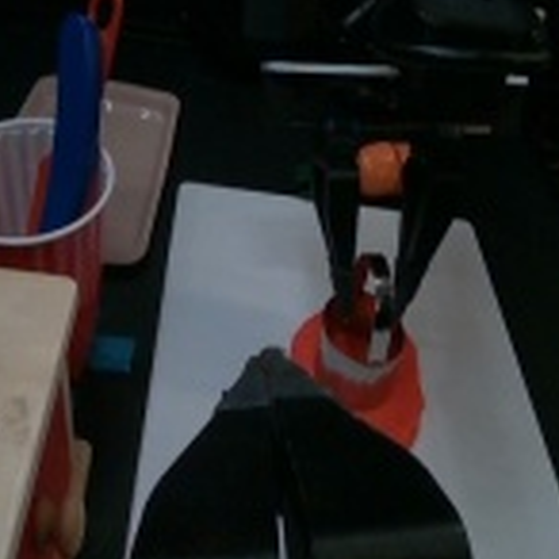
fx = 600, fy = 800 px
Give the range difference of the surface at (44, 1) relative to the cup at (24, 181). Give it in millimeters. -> 330
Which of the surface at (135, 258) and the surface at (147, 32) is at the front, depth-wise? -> surface at (135, 258)
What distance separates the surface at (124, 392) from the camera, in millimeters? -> 401
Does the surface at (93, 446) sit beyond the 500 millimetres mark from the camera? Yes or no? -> no
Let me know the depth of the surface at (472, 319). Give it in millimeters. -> 493
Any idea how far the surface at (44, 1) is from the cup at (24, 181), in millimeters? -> 406
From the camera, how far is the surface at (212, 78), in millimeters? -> 670
